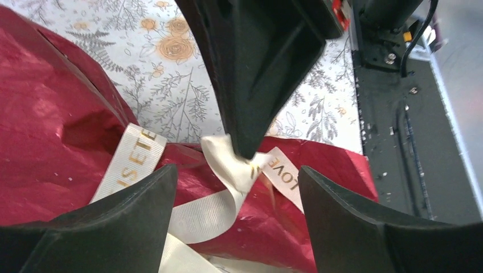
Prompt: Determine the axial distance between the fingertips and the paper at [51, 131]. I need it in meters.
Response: 0.008

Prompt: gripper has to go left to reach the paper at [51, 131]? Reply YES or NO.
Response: YES.

